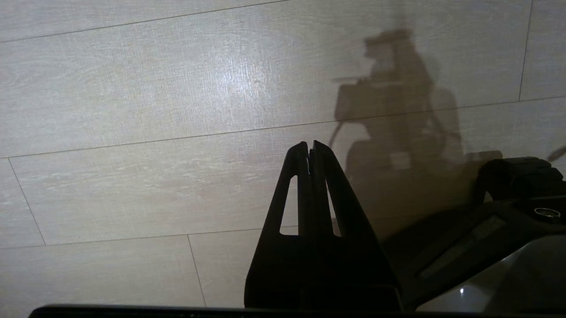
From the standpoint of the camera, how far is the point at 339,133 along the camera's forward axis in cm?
51.6

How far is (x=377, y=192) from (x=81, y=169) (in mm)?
584

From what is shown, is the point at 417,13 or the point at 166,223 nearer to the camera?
the point at 417,13

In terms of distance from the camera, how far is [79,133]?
0.54m

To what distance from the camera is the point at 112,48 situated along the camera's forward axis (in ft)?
1.60

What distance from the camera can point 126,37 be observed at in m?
0.48

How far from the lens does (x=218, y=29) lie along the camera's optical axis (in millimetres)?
471

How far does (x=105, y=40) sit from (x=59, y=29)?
0.261ft

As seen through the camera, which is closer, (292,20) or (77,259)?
(292,20)

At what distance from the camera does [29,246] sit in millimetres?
641

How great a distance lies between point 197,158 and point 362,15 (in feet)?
1.24

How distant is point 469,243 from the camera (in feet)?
1.05

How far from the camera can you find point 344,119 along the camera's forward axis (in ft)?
1.66

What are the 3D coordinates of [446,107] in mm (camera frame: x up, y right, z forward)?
(95, 279, 490)

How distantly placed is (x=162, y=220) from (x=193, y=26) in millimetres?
380

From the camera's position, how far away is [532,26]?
44.4 cm

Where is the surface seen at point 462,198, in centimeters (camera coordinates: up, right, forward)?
(-6.7, 33.8, 53.9)

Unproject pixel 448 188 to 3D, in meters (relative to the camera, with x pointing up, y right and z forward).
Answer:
(-0.047, 0.308, 0.535)

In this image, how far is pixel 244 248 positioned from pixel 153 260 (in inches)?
8.20

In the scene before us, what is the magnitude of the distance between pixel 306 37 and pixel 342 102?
0.404 feet

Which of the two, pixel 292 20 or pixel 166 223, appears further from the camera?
pixel 166 223
